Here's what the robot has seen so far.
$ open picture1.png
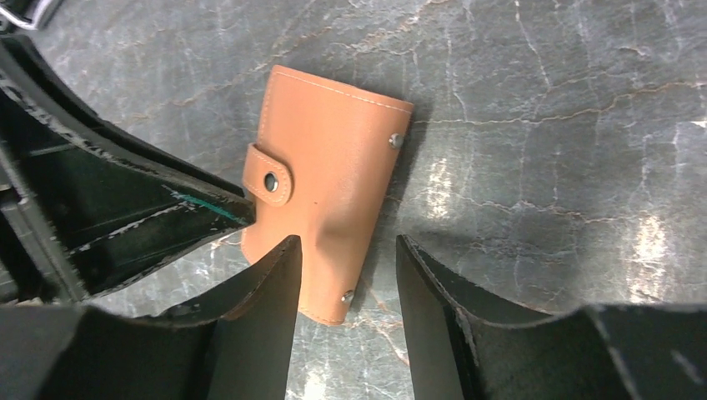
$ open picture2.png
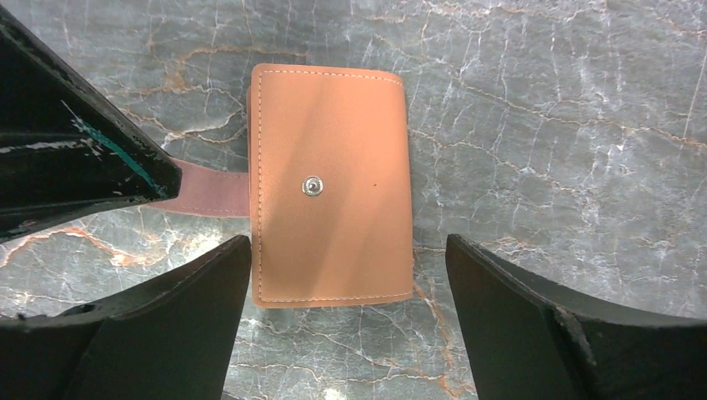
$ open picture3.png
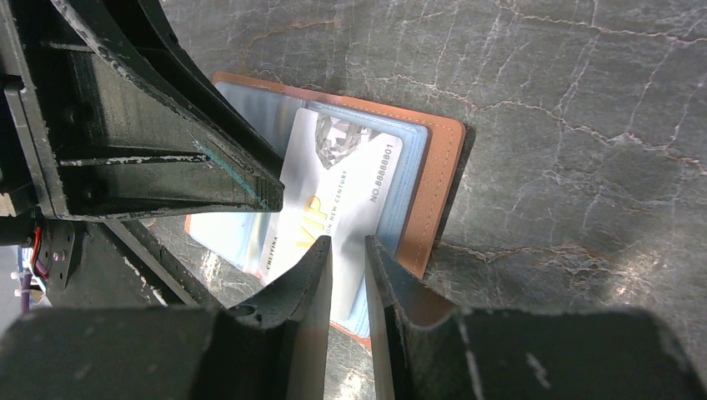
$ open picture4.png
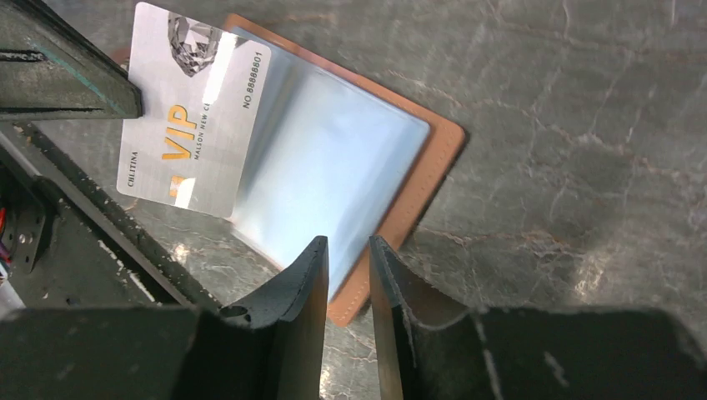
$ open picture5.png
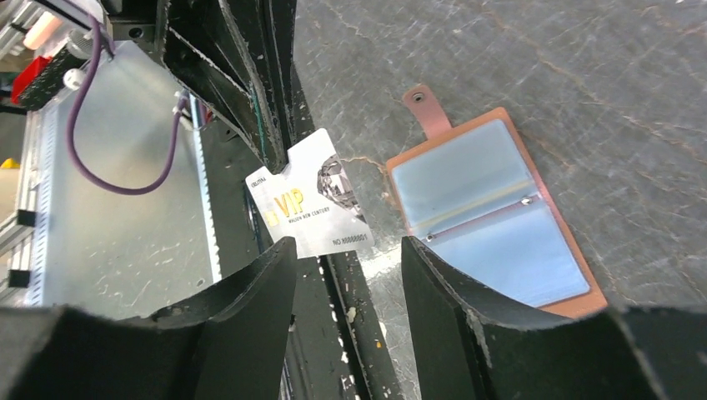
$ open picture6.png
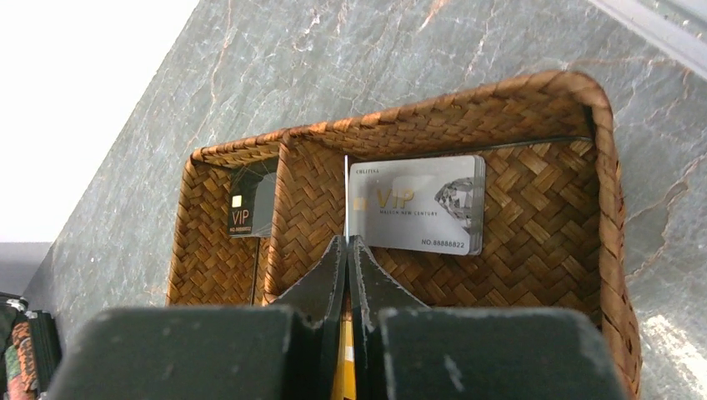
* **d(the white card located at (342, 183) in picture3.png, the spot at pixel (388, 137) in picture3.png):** 28 millimetres
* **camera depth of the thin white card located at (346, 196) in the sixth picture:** 235 millimetres
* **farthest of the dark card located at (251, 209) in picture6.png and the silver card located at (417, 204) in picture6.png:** the dark card
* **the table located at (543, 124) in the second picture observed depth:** 192 millimetres
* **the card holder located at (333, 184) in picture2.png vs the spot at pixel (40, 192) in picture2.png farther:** the card holder located at (333, 184) in picture2.png
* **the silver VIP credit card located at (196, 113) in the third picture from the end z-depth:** 157 millimetres
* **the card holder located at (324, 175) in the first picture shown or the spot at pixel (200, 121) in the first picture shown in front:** the card holder located at (324, 175) in the first picture shown
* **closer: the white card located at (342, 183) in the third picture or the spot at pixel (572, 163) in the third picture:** the spot at pixel (572, 163) in the third picture
